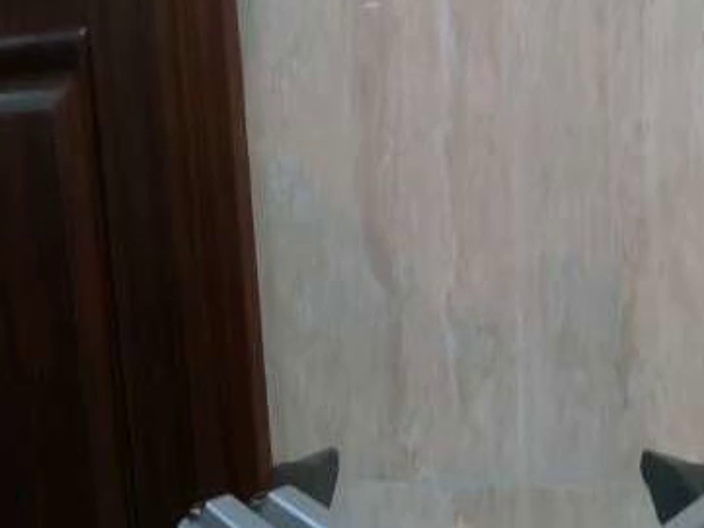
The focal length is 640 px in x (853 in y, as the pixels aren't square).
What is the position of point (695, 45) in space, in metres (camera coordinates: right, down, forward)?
(0.210, -0.101, 0.356)

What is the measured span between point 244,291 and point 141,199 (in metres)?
0.196

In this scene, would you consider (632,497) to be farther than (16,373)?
No

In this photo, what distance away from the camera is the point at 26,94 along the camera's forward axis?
2.011ft

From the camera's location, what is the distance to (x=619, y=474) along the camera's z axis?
39.7 cm

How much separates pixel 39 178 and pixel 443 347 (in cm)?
40.3

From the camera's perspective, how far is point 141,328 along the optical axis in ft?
1.998

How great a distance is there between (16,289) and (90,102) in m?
0.155

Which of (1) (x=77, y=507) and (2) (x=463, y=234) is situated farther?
(1) (x=77, y=507)

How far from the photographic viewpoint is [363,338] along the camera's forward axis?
44.1 cm

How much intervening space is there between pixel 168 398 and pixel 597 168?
41.6cm

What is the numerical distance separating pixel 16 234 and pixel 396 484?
0.407m

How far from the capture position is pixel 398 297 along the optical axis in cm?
43.0

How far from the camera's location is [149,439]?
0.622 meters

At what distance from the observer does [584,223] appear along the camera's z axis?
388mm

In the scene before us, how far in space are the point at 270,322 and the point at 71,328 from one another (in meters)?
0.262

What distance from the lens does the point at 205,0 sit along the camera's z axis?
1.392 ft

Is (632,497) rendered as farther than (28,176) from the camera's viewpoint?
No

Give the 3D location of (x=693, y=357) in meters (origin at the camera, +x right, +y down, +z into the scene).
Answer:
(0.219, 0.045, 0.375)

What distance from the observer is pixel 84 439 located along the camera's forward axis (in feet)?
2.109

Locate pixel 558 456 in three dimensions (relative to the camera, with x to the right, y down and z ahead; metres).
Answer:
(0.140, 0.098, 0.408)
